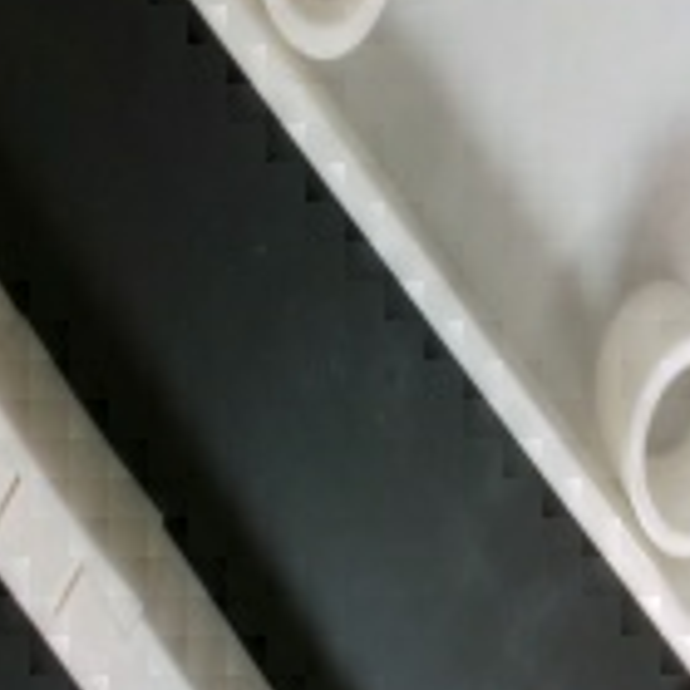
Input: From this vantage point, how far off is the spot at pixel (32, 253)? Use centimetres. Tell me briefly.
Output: 20.5 cm from the camera.
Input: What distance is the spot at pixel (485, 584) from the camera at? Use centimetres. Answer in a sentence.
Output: Its depth is about 22.5 cm.
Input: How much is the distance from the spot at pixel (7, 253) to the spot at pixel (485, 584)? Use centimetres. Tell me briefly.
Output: About 14.2 cm, straight-line.
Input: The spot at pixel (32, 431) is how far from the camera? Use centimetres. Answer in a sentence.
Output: I'd say 19.0 cm.
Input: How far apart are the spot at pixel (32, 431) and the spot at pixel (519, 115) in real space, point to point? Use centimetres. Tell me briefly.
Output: Approximately 13.0 cm.
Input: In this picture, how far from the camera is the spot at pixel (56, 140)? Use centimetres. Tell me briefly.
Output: About 20.0 cm.
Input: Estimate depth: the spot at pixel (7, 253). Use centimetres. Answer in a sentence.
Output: The spot at pixel (7, 253) sits about 20.5 cm away.
